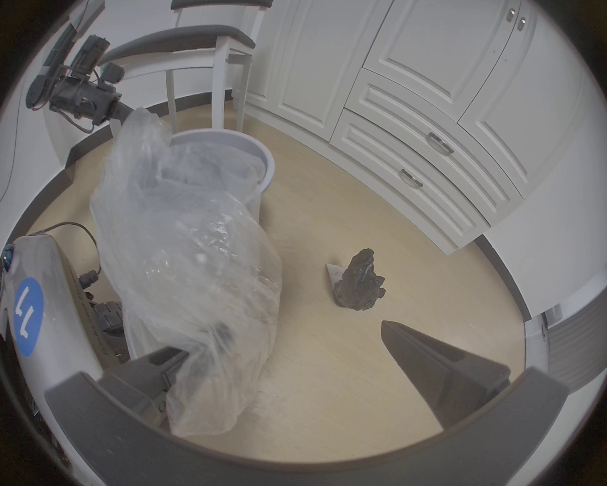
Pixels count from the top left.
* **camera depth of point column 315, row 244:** 47.2cm
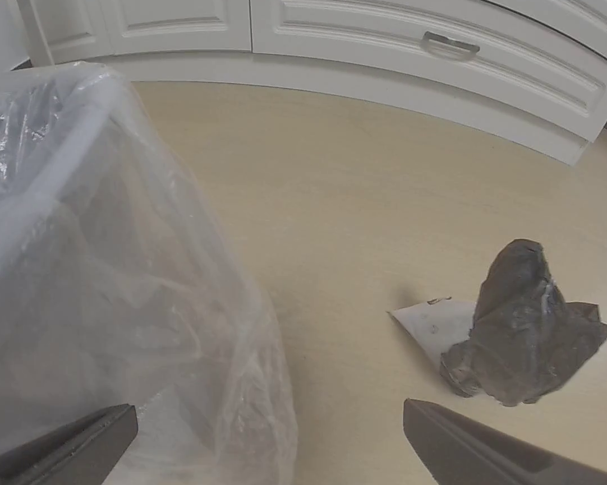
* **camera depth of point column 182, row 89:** 63.4cm
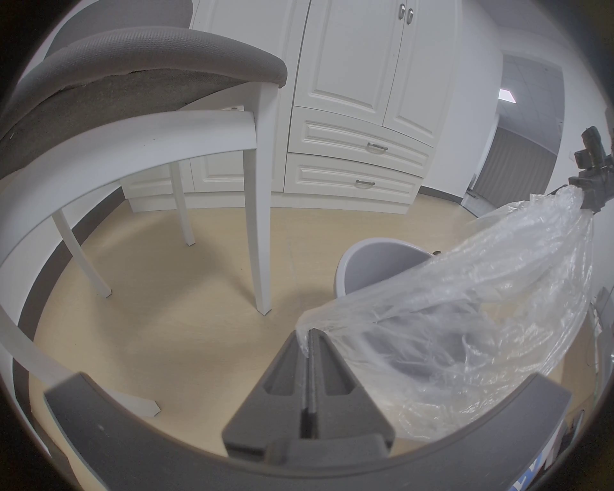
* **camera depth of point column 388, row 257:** 25.8cm
